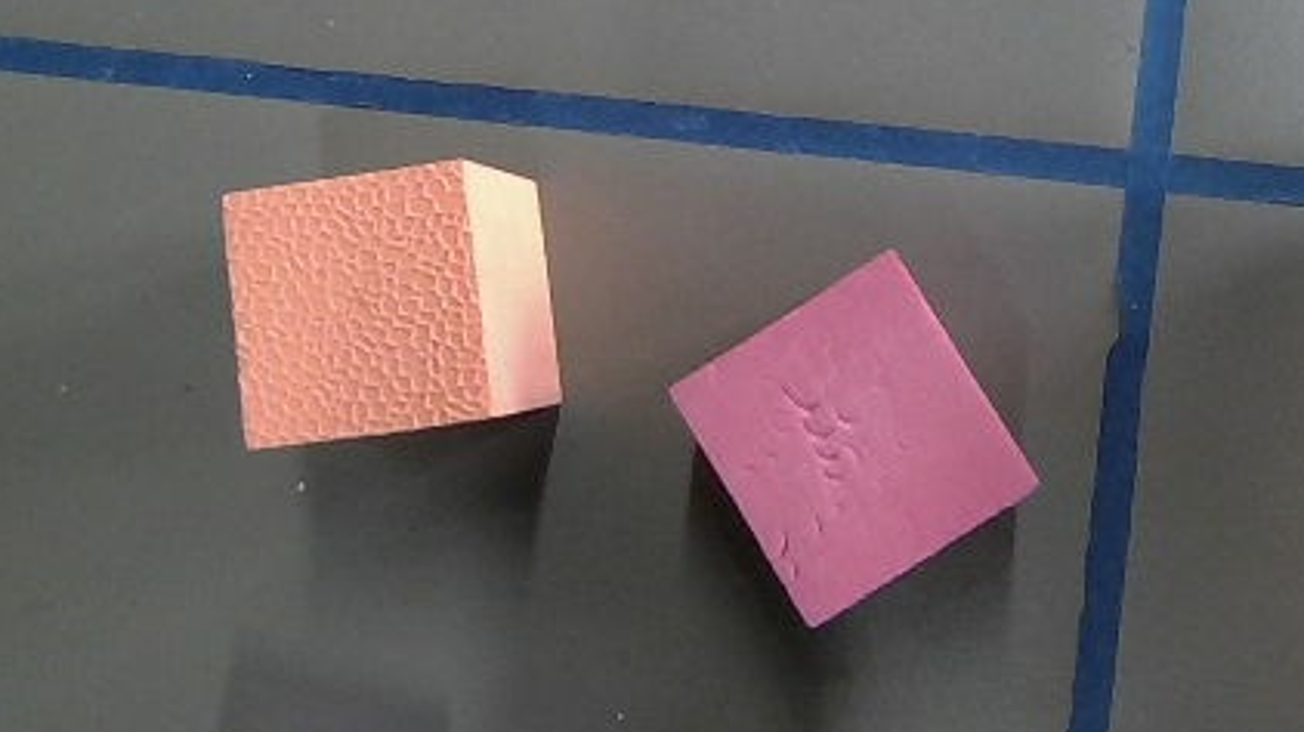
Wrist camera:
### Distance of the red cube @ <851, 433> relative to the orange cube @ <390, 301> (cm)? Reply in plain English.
They're about 10.9 cm apart.

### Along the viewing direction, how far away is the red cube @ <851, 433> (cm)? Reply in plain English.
Looks like 31.5 cm.

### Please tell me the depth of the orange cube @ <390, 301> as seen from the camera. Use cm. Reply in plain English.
Depth: 32.8 cm.

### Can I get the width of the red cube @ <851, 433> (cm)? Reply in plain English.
Maybe 6.0 cm.

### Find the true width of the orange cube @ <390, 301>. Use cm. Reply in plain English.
Around 7.9 cm across.

